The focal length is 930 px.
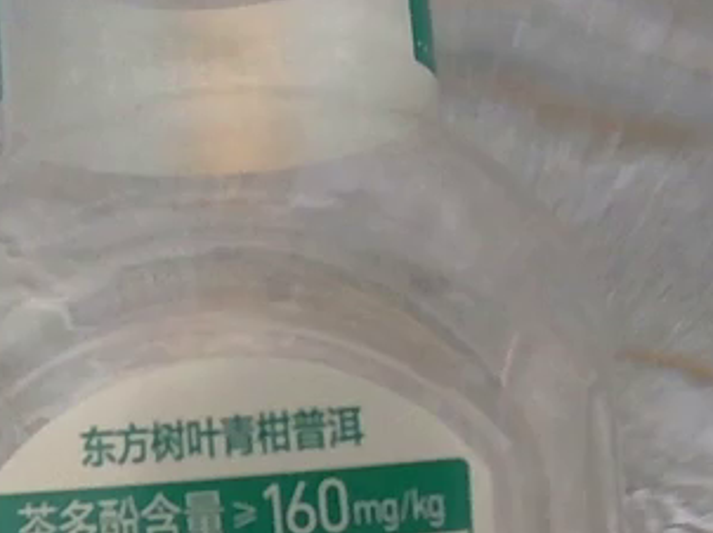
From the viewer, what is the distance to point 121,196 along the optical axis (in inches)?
8.38

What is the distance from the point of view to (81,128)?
0.719ft

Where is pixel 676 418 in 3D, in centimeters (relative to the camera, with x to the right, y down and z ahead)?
(7.0, 3.4, 20.8)

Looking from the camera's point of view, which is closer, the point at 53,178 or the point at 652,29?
the point at 53,178

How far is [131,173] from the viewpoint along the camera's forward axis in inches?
8.47

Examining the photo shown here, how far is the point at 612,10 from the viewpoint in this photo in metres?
0.237

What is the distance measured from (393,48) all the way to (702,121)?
7.5cm

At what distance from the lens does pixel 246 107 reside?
0.724 feet

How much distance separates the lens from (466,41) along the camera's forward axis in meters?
0.234

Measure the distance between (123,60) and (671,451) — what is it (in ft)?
0.509

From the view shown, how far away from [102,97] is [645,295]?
0.442 feet

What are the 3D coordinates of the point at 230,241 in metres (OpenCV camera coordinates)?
(-0.029, -0.005, 0.213)

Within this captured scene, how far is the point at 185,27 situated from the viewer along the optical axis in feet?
0.738

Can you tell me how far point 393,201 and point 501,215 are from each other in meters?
0.025

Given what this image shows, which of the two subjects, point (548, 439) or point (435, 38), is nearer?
point (548, 439)

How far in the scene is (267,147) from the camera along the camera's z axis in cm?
21.8
